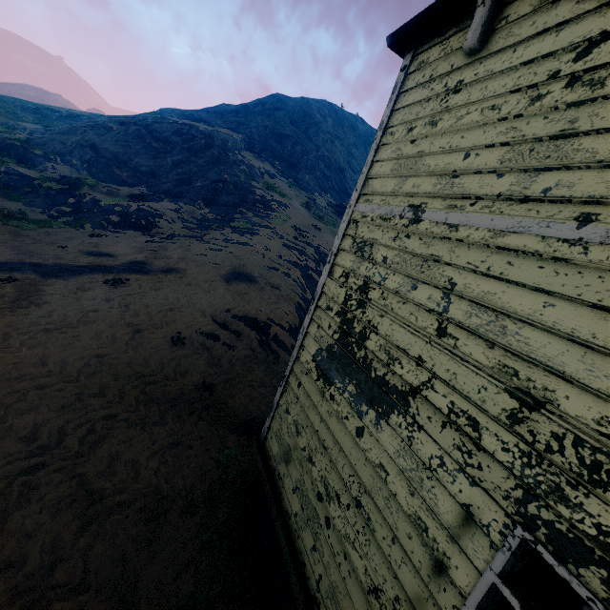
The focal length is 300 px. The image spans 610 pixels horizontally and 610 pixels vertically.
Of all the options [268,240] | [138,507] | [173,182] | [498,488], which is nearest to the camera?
[498,488]

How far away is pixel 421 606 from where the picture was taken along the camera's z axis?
2139mm

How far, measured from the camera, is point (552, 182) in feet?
6.65

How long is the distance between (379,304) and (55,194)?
23.5 m

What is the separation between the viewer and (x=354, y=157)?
44.3 m

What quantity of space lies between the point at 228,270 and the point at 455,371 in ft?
40.2

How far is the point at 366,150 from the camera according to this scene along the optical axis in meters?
51.8

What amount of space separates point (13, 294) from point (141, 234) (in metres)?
9.22

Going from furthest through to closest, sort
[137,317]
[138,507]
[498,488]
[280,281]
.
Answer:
[280,281] → [137,317] → [138,507] → [498,488]

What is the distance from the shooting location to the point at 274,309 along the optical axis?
12062 millimetres

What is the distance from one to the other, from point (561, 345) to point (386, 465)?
1689 mm

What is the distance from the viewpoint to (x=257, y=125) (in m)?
36.9

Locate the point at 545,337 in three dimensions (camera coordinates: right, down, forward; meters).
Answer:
(1.47, 0.20, 1.86)

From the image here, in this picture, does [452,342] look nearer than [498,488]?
No

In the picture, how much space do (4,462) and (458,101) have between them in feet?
23.9

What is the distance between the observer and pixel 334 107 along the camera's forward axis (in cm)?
4647

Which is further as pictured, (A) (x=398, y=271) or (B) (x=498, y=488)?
(A) (x=398, y=271)

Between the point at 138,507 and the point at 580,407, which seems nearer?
the point at 580,407

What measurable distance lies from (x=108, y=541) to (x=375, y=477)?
12.0 feet

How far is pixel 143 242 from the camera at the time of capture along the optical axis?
1522cm

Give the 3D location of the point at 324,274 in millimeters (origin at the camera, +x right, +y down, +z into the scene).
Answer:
(285, -438, 4445)

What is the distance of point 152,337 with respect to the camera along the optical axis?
8422mm

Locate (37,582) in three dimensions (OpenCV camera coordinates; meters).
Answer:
(-2.91, 3.03, 3.32)
